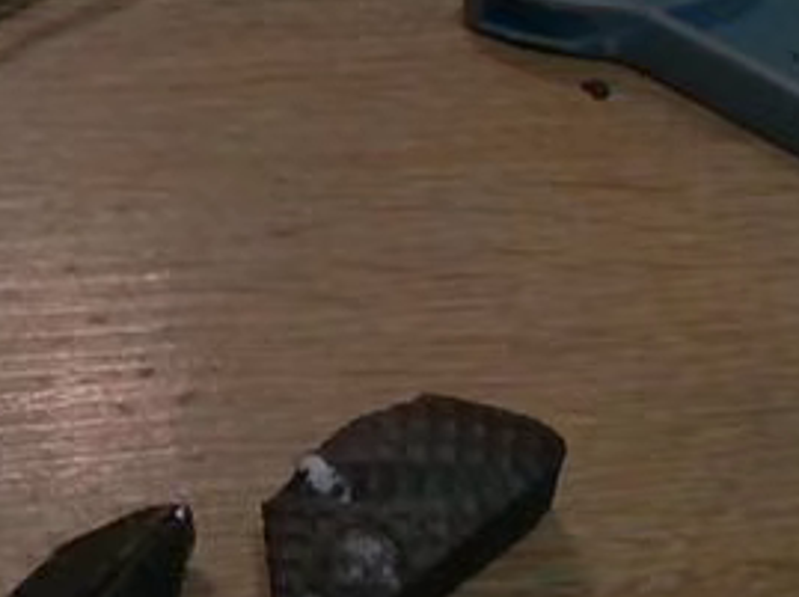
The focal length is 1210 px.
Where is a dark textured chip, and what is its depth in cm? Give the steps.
Pixel: (405, 524)
Endpoints: (330, 437), (452, 586)
Span in the image = √((452 - 330)² + (586 - 437)²) = 193 px
Physical span ≈ 1.7 cm
Depth = focal length × physical span / span in the image = 1210 × 1.7 / 193 = 10.7 cm
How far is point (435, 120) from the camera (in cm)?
14.9
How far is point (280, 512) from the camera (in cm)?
10.3
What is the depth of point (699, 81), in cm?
15.4
